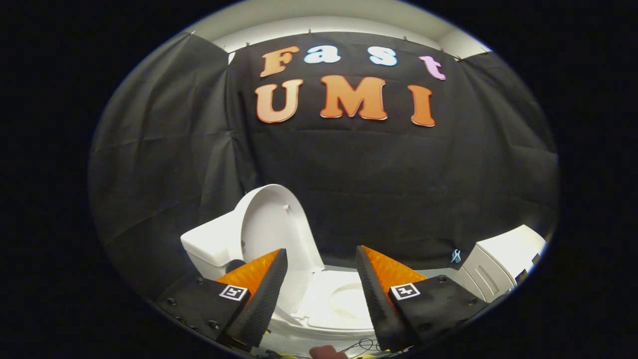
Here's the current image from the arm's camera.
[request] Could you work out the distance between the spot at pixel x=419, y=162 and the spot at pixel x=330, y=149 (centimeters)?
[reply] approx. 60 centimeters
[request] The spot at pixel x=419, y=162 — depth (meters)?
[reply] approx. 0.90 meters
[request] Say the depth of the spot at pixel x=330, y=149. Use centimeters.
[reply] approx. 99 centimeters
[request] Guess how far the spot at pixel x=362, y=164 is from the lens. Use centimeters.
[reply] approx. 98 centimeters
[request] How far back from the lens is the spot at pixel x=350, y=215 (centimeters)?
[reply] approx. 109 centimeters
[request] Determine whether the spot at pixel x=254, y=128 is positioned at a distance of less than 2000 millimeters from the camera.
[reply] yes
